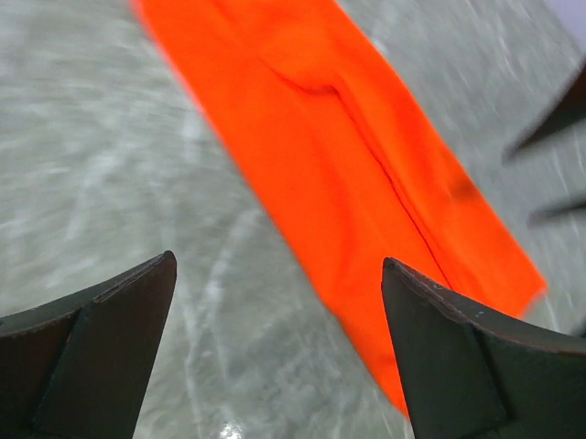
### Tell me the distance between the camera and the orange fabric at 341,155. I need it in inches. Tell me briefly.
It's 15.7 inches away.

### The orange fabric at 341,155 — left of the gripper or not?
no

